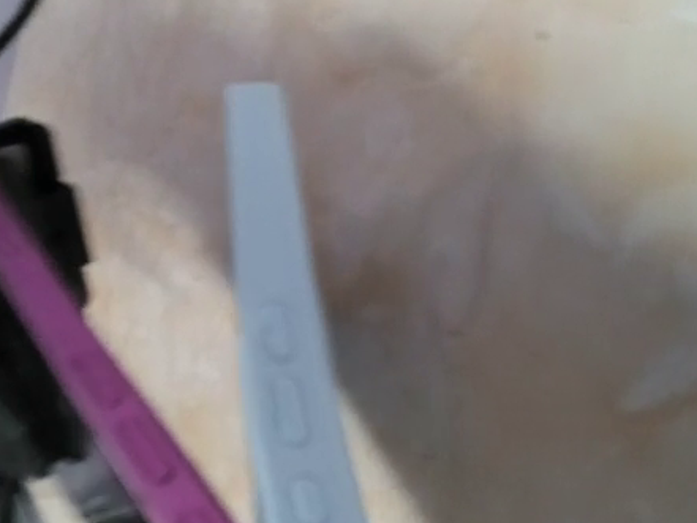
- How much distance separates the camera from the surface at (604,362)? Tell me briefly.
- 13.6 centimeters from the camera.
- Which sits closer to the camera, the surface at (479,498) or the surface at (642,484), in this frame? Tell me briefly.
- The surface at (642,484) is nearer.
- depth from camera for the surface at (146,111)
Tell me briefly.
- It's roughly 35.0 centimeters from the lens.
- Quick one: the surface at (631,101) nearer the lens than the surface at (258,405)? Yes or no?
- No.
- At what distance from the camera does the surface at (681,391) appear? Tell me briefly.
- The surface at (681,391) sits about 12.3 centimeters away.
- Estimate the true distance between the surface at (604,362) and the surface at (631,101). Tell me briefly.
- About 4.6 centimeters.
